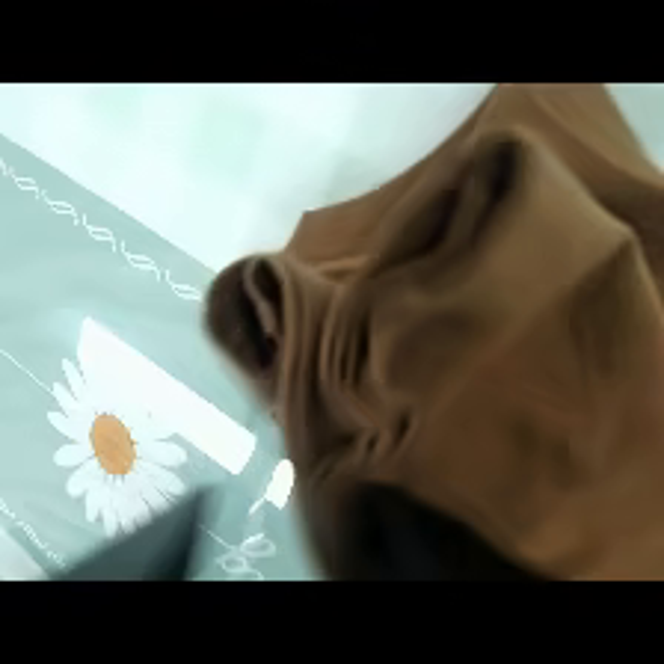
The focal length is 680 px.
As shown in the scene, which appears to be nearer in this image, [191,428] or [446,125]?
[446,125]

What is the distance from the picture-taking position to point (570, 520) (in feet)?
0.870

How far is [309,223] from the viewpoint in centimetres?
30.9

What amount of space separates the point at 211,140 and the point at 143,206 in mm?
60

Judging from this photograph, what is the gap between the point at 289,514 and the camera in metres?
0.361

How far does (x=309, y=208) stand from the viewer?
1.035 feet

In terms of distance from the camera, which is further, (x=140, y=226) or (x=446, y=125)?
(x=140, y=226)

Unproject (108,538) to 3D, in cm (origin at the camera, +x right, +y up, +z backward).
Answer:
(-12.1, -11.4, -45.7)

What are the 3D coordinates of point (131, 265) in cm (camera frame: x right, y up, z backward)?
(-9.1, 6.0, -39.3)

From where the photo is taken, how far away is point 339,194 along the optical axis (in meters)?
0.306

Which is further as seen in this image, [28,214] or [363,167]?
[28,214]

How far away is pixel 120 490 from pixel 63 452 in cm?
5.5

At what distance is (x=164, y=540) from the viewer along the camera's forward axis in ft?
0.499

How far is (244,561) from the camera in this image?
1.261 feet

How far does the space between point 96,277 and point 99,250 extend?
17mm

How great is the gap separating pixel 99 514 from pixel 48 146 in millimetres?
236

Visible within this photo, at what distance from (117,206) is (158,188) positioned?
0.117ft

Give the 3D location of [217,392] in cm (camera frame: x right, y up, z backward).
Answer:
(-3.9, -1.3, -37.2)

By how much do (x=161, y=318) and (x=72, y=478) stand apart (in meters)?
0.145

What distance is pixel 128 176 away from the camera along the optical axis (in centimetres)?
38.1

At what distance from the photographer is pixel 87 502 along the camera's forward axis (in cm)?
45.5
